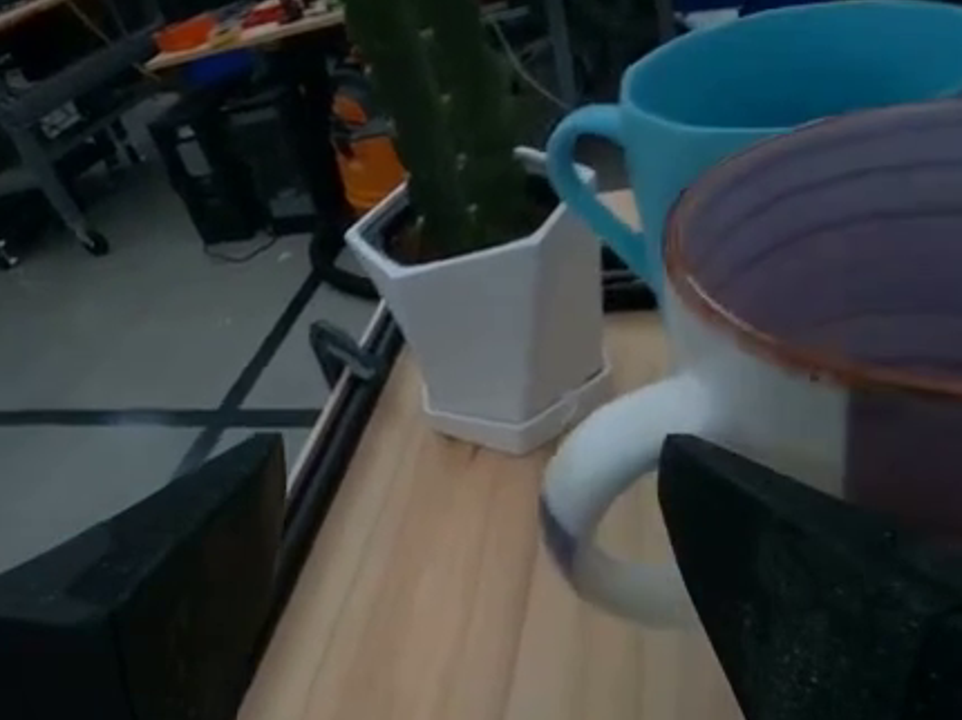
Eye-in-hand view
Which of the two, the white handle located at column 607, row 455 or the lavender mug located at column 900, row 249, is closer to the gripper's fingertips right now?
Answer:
The white handle.
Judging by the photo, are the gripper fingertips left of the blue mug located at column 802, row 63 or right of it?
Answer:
Left.
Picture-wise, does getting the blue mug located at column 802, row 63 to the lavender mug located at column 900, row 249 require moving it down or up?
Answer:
Down.
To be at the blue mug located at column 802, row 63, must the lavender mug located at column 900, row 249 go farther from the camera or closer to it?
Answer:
Farther.
